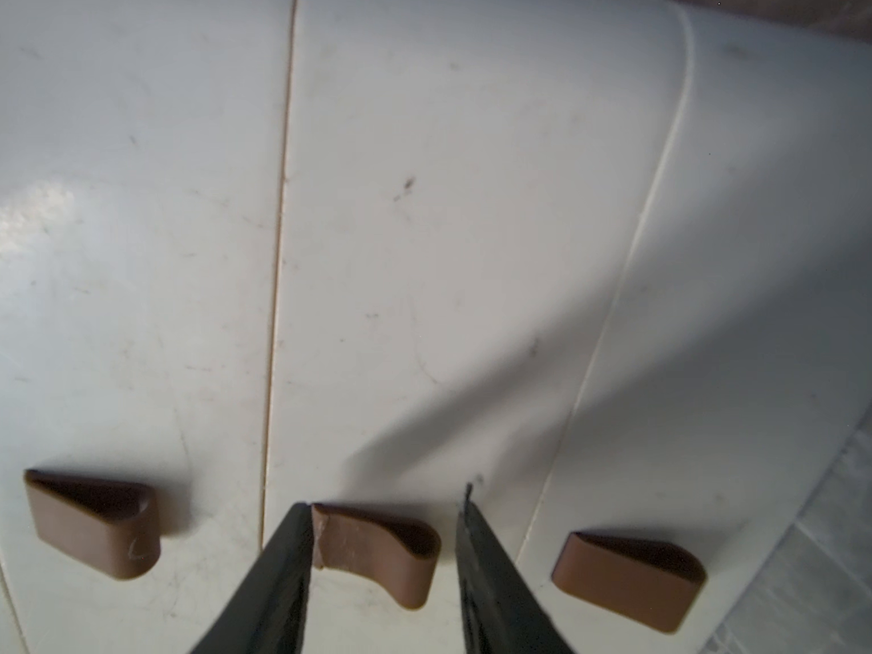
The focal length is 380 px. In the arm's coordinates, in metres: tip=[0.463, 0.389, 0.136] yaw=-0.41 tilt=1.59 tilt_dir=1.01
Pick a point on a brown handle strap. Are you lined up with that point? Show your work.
Brown handle strap: pixel (375, 545)
Spot straight below the gripper: (840, 587)
Offset right in the image ~ -0.013 m
Offset up in the image ~ 0.005 m
Image right, in the arm's axes = (cos(yaw), sin(yaw)) = (cos(-0.41), sin(-0.41)) = (0.917, -0.399)
Image up, in the arm's axes = (-sin(yaw), cos(yaw)) = (0.399, 0.917)
Move = offset right * image right + offset up * image up = -0.013 * (0.917, -0.399) + 0.005 * (0.399, 0.917) = (-0.010, 0.010) m
New position = tip + move = (0.463, 0.389) + (-0.010, 0.010) = (0.453, 0.399) m
Length of the move = sqrt((-0.010)**2 + 0.010**2) = 0.014 m
Lined up (within 0.02 m)? 0.014 < 0.02, so yes
